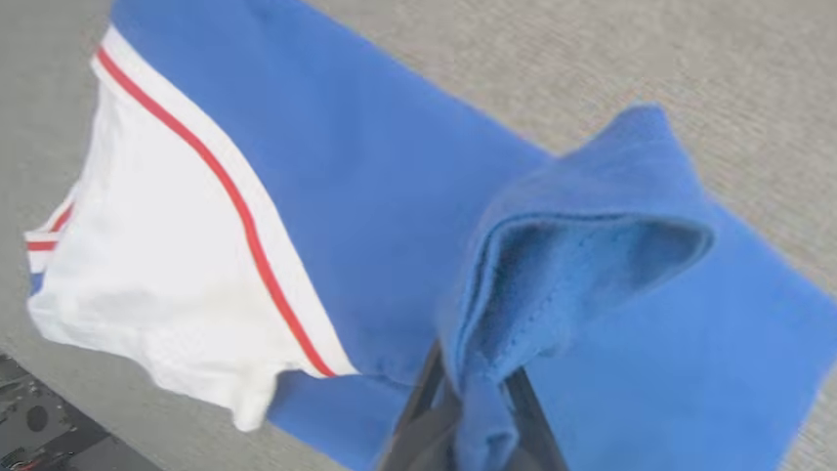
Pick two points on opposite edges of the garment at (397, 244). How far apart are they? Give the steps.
True size ≈ 29.6 cm
Opposite edges: (99, 103), (795, 432)
Size in the image = √((795 - 99)² + (432 - 103)²) = 770 px
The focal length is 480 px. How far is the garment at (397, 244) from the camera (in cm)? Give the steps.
Depth = focal length · true size / size in the image = 480 · 29.6 / 770 = 18.5 cm
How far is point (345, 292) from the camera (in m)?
0.19
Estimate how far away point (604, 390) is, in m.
0.18
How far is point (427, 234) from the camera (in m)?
0.19
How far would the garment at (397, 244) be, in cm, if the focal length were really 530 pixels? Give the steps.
Depth = focal length · true size / size in the image = 530 · 29.6 / 770 = 20.4 cm
